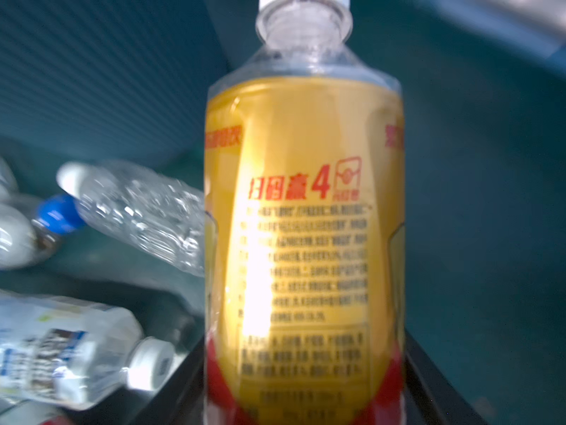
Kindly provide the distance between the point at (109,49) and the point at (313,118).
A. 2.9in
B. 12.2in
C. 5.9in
C
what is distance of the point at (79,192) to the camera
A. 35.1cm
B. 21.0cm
B
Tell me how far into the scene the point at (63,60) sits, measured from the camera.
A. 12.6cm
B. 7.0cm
A
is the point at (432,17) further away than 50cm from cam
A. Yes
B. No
B
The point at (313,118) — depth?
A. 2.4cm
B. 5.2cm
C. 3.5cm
B
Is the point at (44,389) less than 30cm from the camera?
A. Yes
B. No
A
